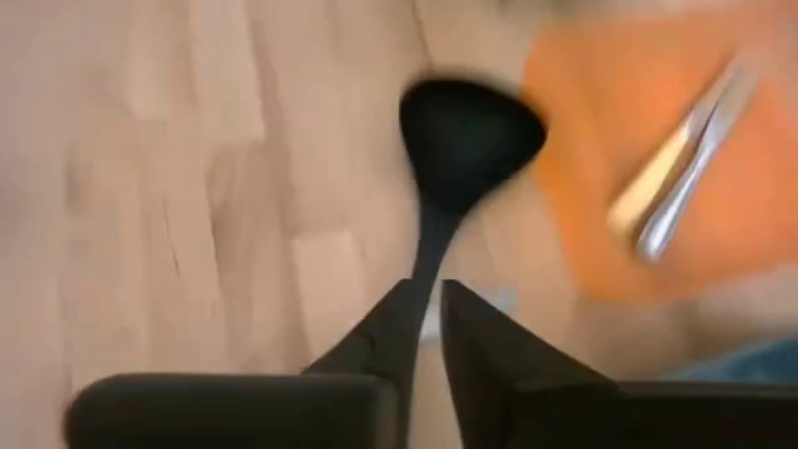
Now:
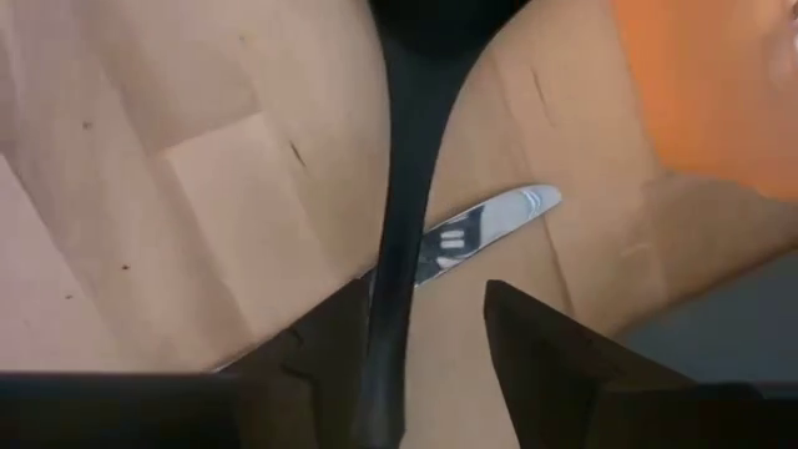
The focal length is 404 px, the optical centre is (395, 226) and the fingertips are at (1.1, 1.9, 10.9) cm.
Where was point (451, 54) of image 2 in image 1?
[455, 207]
